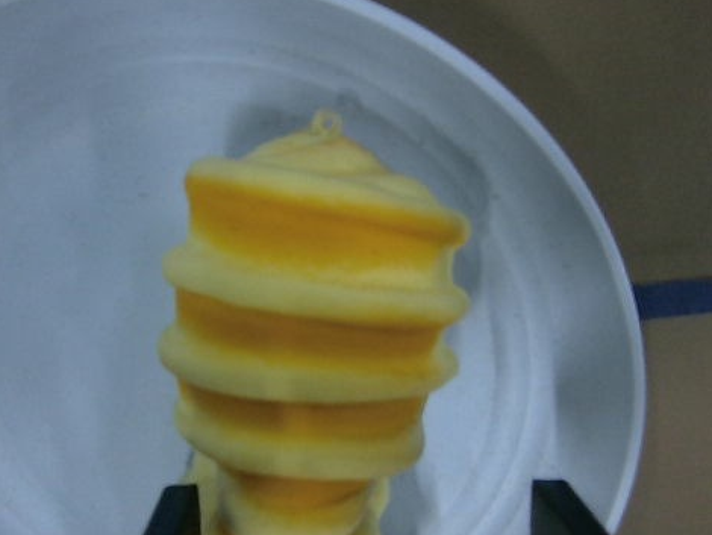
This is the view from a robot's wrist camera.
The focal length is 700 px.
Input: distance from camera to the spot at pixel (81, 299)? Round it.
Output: 18 cm
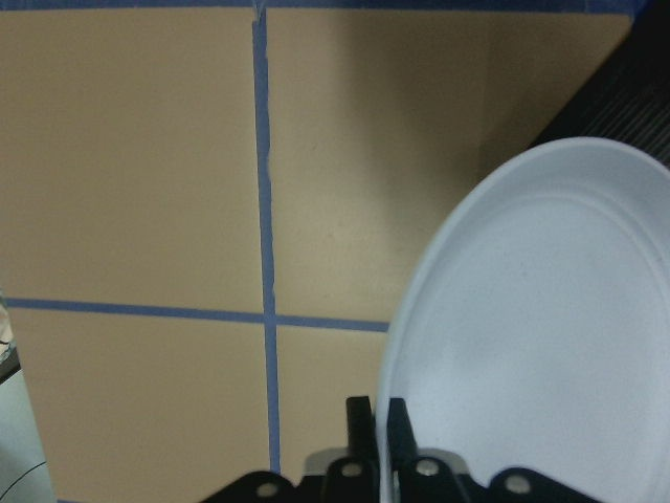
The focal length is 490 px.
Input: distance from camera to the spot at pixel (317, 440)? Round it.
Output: 44 cm
